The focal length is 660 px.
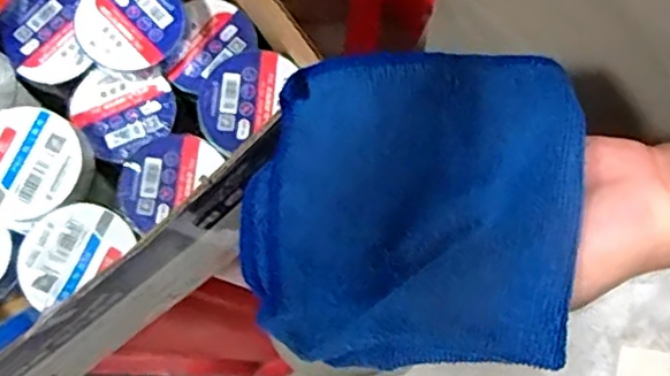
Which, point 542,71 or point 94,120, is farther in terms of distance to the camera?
point 94,120

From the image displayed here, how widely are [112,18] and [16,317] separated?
195 mm

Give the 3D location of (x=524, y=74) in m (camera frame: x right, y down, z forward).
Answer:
(0.085, -0.050, 0.284)

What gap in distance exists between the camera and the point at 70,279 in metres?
0.406

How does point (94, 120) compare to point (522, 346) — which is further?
point (94, 120)

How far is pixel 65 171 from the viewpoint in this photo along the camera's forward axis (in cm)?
42.0

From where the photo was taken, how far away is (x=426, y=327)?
245 millimetres

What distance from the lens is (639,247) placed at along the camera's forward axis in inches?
9.73

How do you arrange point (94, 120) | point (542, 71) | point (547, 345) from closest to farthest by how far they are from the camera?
point (547, 345) → point (542, 71) → point (94, 120)

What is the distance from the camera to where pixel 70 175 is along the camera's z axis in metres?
0.420

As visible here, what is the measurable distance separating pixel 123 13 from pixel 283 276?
25.5 cm

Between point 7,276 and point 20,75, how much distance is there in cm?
13.3

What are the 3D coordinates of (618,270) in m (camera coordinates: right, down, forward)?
(0.114, 0.033, 0.249)

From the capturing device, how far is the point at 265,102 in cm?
40.3

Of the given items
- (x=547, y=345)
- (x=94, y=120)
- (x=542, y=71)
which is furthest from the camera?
(x=94, y=120)

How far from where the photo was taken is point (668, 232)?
9.75 inches

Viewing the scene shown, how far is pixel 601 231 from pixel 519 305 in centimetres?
4.6

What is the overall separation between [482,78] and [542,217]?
71 millimetres

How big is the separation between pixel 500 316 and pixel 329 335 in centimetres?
6.9

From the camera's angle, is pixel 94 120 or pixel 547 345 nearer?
pixel 547 345

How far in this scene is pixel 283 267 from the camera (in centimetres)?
26.0

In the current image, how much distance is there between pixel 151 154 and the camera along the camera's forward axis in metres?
0.420

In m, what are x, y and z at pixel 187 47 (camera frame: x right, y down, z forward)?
(-0.095, -0.092, 0.454)
